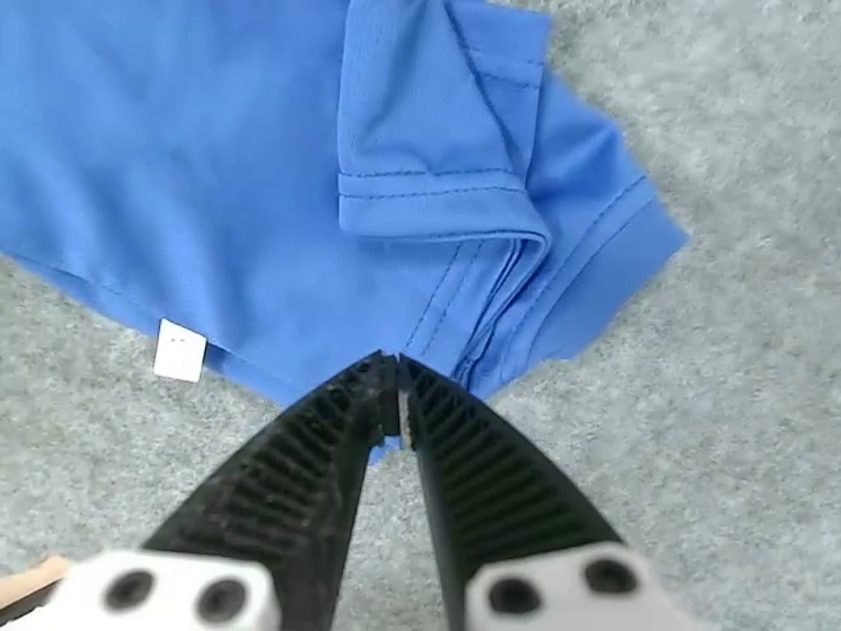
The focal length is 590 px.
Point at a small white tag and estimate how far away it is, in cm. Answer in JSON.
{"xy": [179, 350], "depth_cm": 20.8}
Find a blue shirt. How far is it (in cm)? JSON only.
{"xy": [199, 172], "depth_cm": 19.0}
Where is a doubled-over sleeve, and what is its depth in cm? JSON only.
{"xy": [421, 146], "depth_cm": 17.9}
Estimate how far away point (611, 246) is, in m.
0.195
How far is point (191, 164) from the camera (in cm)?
18.9
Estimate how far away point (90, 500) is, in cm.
23.5
